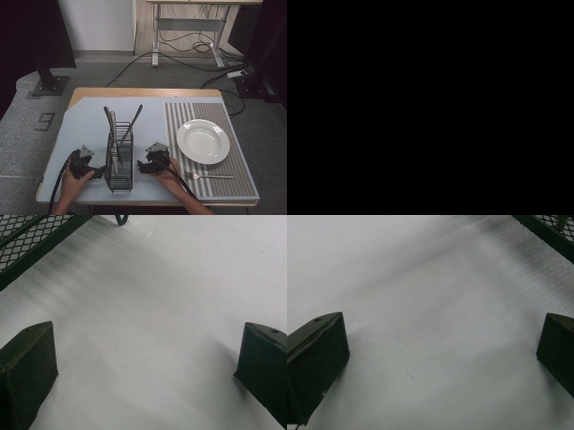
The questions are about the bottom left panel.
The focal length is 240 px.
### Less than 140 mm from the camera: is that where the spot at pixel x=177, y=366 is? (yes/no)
Yes

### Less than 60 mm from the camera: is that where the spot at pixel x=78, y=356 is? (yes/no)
No

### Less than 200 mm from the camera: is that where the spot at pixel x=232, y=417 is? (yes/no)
Yes

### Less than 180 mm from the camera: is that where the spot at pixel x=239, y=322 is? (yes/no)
Yes

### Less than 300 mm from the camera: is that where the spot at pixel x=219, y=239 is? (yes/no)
Yes

